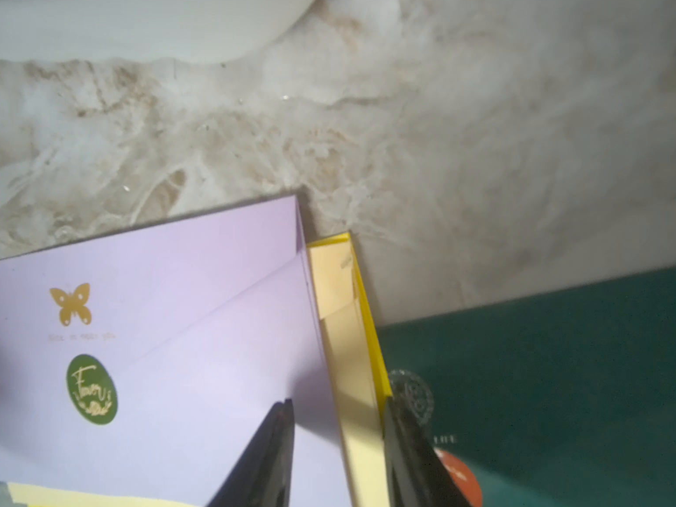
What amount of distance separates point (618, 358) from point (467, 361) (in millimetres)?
37

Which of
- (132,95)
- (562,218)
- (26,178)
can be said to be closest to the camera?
(562,218)

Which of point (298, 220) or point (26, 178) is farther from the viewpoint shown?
point (26, 178)

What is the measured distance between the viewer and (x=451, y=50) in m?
0.071

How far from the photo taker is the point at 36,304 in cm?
12.8

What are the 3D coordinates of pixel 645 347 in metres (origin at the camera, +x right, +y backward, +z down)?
(0.079, -0.076, 0.022)

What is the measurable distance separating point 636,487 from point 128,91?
190 mm

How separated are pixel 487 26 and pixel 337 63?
0.036m

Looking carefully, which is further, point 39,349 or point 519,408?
point 39,349

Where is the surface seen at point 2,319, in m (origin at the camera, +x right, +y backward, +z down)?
(-0.153, -0.135, 0.028)

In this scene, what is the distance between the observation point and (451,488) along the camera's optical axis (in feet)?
0.201

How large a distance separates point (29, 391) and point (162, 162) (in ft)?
0.428

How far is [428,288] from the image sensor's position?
3.45 inches

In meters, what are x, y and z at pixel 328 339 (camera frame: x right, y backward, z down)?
(-0.003, -0.092, 0.025)

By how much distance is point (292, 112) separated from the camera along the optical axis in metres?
0.084

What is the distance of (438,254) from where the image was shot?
0.276 ft

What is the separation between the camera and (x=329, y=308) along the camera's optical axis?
0.295ft

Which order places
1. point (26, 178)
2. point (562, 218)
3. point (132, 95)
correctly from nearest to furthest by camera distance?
point (562, 218)
point (132, 95)
point (26, 178)

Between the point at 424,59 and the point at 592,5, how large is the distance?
0.115 feet

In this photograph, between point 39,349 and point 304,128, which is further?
point 39,349

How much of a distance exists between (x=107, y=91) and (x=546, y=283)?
147 mm

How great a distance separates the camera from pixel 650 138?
0.065 meters

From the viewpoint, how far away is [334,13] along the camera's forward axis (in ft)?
0.246
